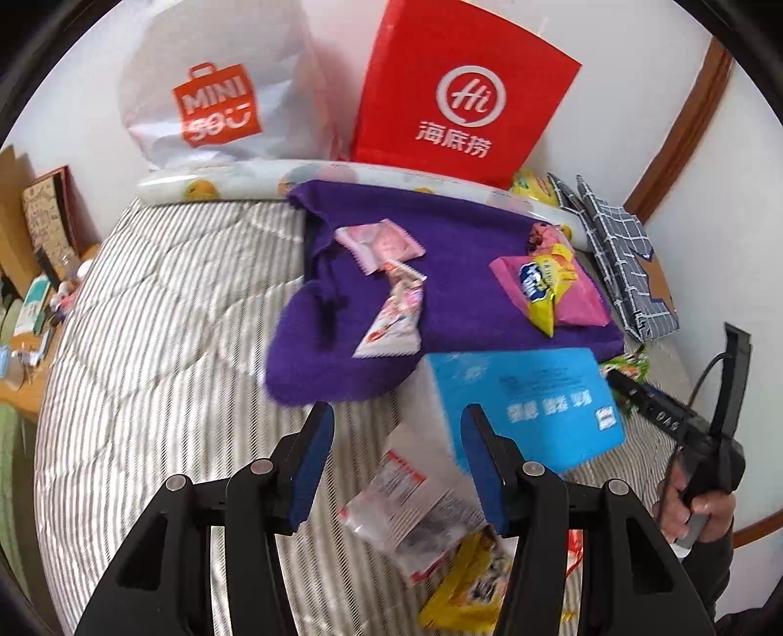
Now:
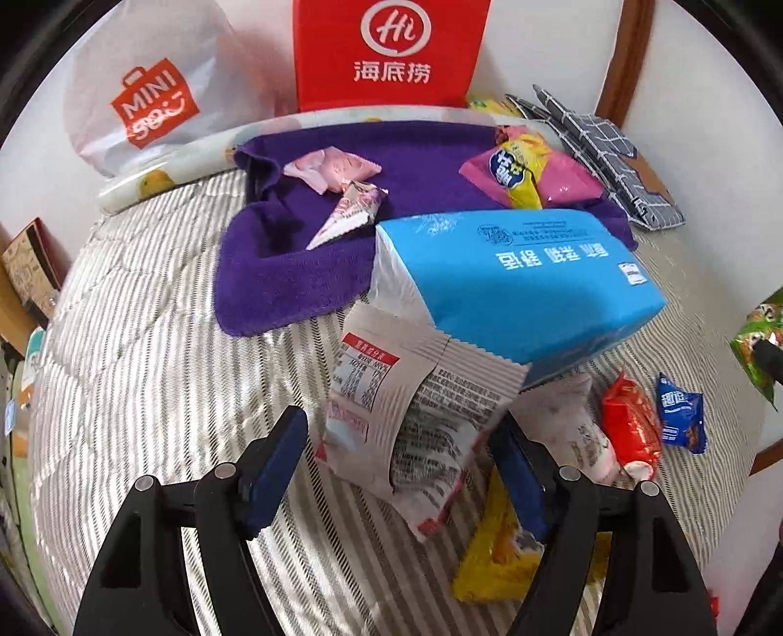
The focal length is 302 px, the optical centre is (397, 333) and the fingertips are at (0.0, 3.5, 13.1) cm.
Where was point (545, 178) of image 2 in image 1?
[563, 302]
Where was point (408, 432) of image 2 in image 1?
[420, 525]
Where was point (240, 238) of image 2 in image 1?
[295, 327]
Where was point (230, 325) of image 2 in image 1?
[279, 397]
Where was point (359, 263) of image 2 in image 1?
[398, 371]
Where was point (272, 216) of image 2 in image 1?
[324, 298]
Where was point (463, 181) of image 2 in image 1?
[491, 279]
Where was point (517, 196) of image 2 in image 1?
[535, 310]
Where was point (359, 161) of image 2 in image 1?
[407, 242]
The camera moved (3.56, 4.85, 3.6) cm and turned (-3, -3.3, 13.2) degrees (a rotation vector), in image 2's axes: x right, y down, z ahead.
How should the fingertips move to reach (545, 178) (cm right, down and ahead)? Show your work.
Match in image 1: (563, 302)
Lens distortion: too large to triangulate
Depth by eye ≈ 20.4 cm
Right of the camera ≈ 12.3 cm
Down from the camera ≈ -12.8 cm
From the fingertips = (right, down, depth) − fingertips = (12.3, -12.8, 20.4) − (0.0, 3.5, 13.1) = (12.3, -16.3, 7.3) cm
Between the fingers? no
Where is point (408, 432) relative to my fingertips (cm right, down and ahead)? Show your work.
Match in image 1: (420, 525)
Lens distortion: too large to triangulate
Depth by eye ≈ 9.3 cm
Right of the camera ≈ 0.4 cm
Down from the camera ≈ 3.2 cm
From the fingertips = (right, down, depth) − fingertips = (0.4, 3.2, 9.3) − (0.0, 3.5, 13.1) = (0.4, -0.3, -3.8) cm
Between the fingers? maybe
